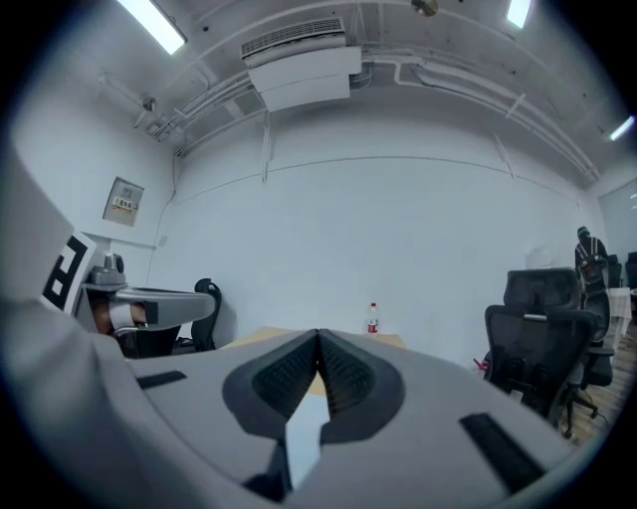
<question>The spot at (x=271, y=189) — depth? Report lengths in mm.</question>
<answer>I'd estimate 1274 mm.</answer>
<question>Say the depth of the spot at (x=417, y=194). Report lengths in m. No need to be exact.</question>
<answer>It's roughly 1.02 m from the lens.</answer>
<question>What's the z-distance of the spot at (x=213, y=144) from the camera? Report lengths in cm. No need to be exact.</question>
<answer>Close to 160 cm.</answer>
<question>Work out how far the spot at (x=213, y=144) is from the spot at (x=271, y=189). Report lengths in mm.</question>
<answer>It comes to 1523 mm.</answer>
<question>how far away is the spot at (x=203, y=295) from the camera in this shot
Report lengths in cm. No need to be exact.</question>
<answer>14 cm.</answer>
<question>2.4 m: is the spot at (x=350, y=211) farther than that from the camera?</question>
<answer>no</answer>
